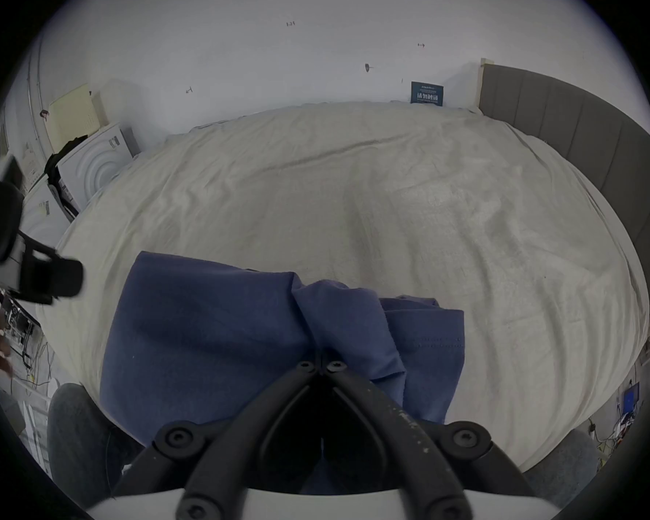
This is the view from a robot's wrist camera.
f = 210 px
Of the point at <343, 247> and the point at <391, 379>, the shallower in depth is the point at <391, 379>.
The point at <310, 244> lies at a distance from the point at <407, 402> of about 0.146 m.
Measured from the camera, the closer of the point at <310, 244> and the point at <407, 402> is the point at <407, 402>.
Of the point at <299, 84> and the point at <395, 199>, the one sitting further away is the point at <299, 84>.
